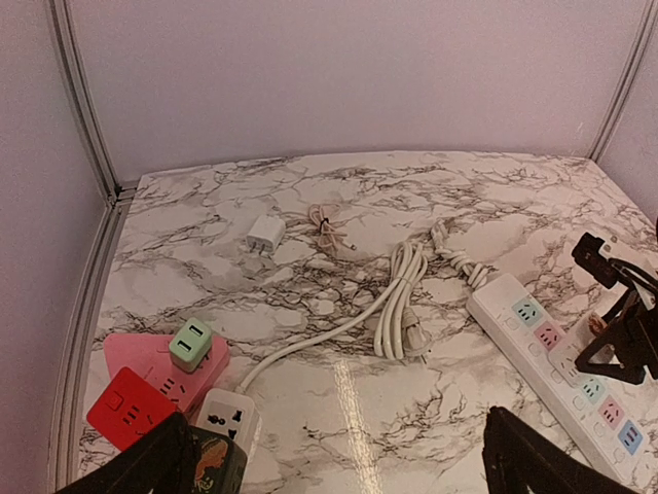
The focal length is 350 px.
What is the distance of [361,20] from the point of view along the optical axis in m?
0.473

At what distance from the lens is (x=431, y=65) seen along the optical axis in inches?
21.67

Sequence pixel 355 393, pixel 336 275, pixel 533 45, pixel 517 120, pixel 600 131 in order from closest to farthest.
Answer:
pixel 355 393
pixel 336 275
pixel 533 45
pixel 517 120
pixel 600 131

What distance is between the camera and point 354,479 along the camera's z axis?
0.904ft

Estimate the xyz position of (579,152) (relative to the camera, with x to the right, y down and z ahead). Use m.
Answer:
(0.677, -0.280, 0.776)

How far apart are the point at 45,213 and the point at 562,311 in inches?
29.16

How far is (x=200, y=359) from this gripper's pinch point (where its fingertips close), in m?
0.243

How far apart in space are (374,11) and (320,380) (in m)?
0.539

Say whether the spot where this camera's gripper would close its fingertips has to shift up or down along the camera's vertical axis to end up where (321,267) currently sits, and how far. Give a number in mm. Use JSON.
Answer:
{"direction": "up", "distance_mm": 36}

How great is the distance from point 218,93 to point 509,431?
590 millimetres

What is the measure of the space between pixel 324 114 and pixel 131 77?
0.345 metres

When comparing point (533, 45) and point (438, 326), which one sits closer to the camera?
point (438, 326)

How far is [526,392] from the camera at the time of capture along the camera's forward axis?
337mm

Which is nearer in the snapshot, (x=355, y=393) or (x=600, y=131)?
(x=355, y=393)

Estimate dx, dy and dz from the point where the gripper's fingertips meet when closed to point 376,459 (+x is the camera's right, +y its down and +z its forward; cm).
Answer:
(3.8, 14.2, 19.6)

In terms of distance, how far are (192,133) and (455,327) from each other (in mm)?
523

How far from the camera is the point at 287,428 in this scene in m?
0.307

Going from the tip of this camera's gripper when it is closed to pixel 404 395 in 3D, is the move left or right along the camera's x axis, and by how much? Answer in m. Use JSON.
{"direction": "right", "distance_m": 0.071}

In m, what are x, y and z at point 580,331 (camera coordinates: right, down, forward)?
(0.305, 0.097, 0.352)

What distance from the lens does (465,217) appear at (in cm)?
53.9

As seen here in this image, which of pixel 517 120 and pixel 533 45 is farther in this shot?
pixel 517 120

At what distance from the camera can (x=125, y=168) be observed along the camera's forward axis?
1.851 ft

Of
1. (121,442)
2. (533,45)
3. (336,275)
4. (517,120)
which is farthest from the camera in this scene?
(517,120)

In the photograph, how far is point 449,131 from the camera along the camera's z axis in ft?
2.180

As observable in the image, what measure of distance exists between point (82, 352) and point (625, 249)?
0.916 metres

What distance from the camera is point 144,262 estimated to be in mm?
436

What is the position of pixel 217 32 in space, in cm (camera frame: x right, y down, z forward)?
(-18.2, -34.0, 43.9)
